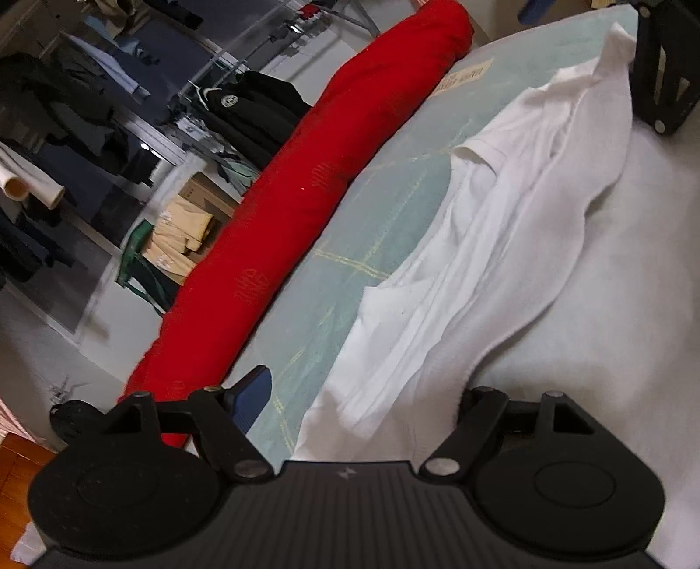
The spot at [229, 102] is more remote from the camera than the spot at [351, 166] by 61 cm.
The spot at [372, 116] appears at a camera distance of 48 cm.
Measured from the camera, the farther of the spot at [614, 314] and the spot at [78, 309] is the spot at [78, 309].
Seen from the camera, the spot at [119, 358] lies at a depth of 182 cm.
